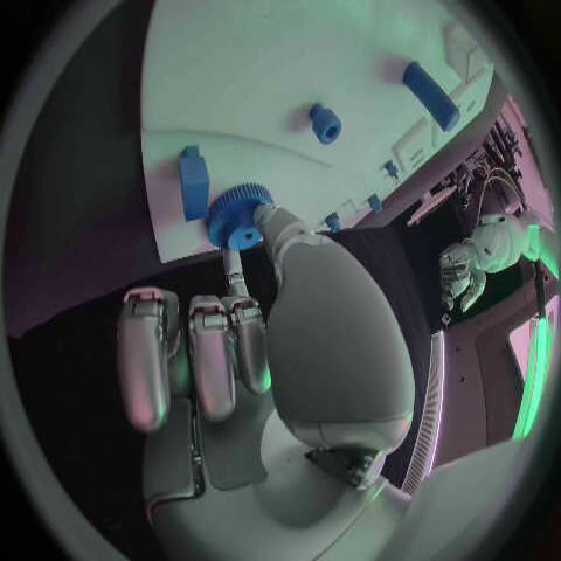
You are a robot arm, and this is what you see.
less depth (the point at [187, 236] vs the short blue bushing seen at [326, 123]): the short blue bushing seen at [326, 123]
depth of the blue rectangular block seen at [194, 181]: 0.057 m
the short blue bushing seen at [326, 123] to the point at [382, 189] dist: 0.259 m
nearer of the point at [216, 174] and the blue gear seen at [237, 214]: the point at [216, 174]
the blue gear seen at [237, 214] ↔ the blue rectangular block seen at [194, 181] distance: 0.056 m
